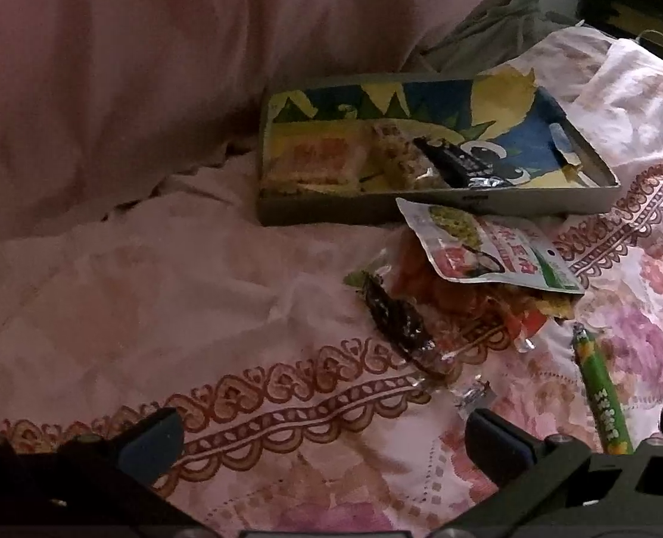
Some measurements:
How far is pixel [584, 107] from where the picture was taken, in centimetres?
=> 49.9 cm
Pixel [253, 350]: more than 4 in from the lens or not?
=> Yes
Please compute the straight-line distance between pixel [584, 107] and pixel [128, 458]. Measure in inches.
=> 24.6 in
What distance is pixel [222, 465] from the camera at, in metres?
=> 0.215 m
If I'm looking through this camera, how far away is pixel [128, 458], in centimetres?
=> 9.6 cm
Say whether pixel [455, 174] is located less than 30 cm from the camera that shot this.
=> No
